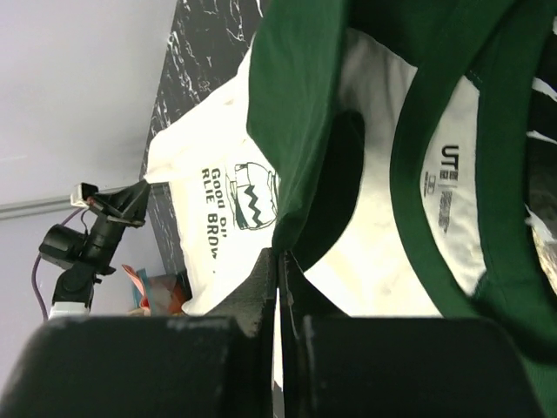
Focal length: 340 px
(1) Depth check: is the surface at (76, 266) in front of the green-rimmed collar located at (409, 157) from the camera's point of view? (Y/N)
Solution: N
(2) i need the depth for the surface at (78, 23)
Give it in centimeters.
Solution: approximately 46.5 centimeters
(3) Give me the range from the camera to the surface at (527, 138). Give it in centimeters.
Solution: approximately 16.2 centimeters
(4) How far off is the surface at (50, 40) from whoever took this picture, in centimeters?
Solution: approximately 47.2 centimeters
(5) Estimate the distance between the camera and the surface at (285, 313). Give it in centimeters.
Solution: approximately 8.4 centimeters
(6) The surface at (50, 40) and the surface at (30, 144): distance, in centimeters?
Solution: approximately 27.0 centimeters
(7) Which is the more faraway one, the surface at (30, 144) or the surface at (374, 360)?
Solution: the surface at (30, 144)
